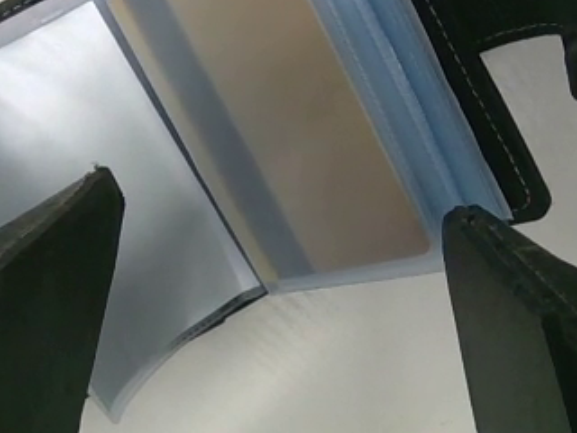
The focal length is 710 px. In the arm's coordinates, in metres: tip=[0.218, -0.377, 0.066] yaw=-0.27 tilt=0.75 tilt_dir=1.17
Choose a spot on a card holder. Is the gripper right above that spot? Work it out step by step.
Card holder: pixel (17, 98)
Spot straight below the gripper: (268, 193)
Offset right in the picture: about -0.064 m
Offset up in the picture: about 0.023 m
Picture right, in the arm's axes = (cos(yaw), sin(yaw)) = (cos(-0.27), sin(-0.27)) = (0.964, -0.267)
Picture up, in the arm's axes = (-sin(yaw), cos(yaw)) = (0.267, 0.964)
Move = offset right * picture right + offset up * picture up = -0.064 * (0.964, -0.267) + 0.023 * (0.267, 0.964) = (-0.056, 0.039) m
Goal = tip + move = (0.218, -0.377) + (-0.056, 0.039) = (0.162, -0.338) m
Length of the move = sqrt((-0.056)^2 + 0.039^2) = 0.068 m
Lined up (within 0.02 m)? 0.068 >= 0.02, so no
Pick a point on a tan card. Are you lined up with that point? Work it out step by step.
Tan card: pixel (287, 98)
Spot straight below the gripper: (268, 193)
Offset right in the picture: about 0.004 m
Offset up in the picture: about 0.024 m
Picture right, in the arm's axes = (cos(yaw), sin(yaw)) = (cos(-0.27), sin(-0.27)) = (0.964, -0.267)
Picture up, in the arm's axes = (-sin(yaw), cos(yaw)) = (0.267, 0.964)
Move = offset right * picture right + offset up * picture up = 0.004 * (0.964, -0.267) + 0.024 * (0.267, 0.964) = (0.010, 0.022) m
Goal = tip + move = (0.218, -0.377) + (0.010, 0.022) = (0.228, -0.355) m
Length of the move = sqrt(0.010^2 + 0.022^2) = 0.024 m
Lined up (within 0.02 m)? 0.024 >= 0.02, so no
